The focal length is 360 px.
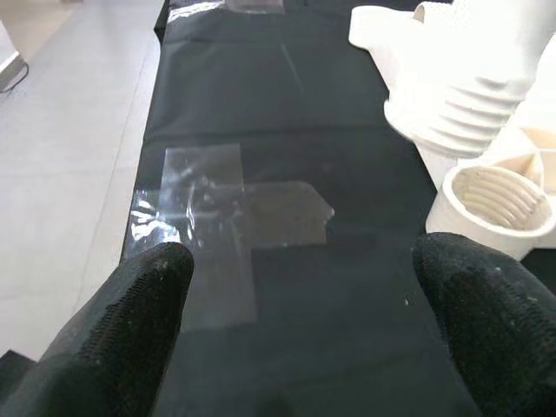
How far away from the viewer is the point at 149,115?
33.6 cm

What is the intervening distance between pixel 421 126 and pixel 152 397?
0.136 m

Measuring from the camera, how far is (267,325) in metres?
0.189

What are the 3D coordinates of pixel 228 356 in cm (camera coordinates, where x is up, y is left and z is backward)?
(-7.1, 2.4, -17.5)

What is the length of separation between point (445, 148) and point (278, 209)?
0.126 metres

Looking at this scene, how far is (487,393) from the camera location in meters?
0.069

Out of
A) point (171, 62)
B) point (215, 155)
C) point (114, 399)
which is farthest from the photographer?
point (171, 62)

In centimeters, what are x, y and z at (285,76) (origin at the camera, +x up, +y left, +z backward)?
(14.9, -0.9, -39.1)

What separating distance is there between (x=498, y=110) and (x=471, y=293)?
0.094 m

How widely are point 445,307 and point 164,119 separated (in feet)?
0.993

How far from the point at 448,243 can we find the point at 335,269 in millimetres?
130

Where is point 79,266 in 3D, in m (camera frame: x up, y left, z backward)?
(-0.152, 0.552, -1.001)

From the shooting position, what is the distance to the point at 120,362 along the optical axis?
63 millimetres

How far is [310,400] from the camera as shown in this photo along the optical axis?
0.539 feet

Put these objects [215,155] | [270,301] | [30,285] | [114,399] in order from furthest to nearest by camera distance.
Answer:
[30,285] → [215,155] → [270,301] → [114,399]

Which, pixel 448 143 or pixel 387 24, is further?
pixel 387 24

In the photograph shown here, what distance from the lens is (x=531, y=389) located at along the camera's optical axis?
59 mm

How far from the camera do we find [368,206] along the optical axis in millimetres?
254

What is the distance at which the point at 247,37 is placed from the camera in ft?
1.469

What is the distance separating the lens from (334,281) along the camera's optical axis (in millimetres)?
210

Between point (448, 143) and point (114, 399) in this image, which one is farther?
point (448, 143)

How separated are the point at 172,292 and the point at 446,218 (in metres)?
0.175

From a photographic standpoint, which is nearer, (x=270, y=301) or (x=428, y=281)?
(x=428, y=281)
